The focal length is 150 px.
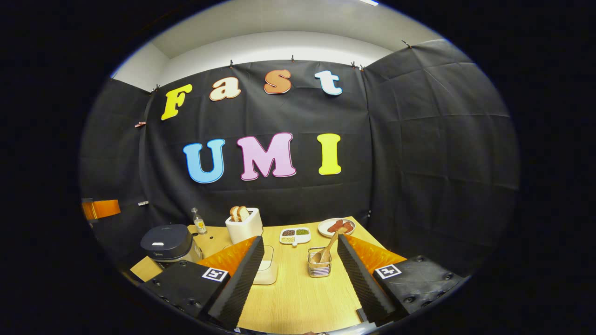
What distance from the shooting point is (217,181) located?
0.88 metres

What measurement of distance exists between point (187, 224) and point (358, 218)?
137.8 centimetres

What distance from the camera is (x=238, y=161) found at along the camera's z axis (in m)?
0.91

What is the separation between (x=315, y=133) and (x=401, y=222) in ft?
3.18

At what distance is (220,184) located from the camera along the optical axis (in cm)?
88.8

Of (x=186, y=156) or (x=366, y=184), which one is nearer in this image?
(x=186, y=156)

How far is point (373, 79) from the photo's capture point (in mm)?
1000

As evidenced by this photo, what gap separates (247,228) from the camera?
62.3 centimetres

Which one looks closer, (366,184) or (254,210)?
(254,210)

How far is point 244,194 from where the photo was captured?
0.93 meters

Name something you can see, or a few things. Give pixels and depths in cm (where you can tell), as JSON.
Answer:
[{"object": "round plate", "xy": [325, 228], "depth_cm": 77.7}, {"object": "small wire-mesh chopstick holder", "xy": [319, 267]}]

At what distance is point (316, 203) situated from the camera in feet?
3.41

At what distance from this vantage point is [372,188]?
113.2 cm

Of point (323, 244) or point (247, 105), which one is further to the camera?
point (247, 105)

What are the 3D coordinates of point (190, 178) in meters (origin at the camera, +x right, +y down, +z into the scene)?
(-0.742, 0.059, 0.834)

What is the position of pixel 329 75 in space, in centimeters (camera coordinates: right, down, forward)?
(27.1, -94.5, 103.1)

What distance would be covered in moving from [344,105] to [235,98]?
839 mm

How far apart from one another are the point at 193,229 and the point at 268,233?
0.54 meters
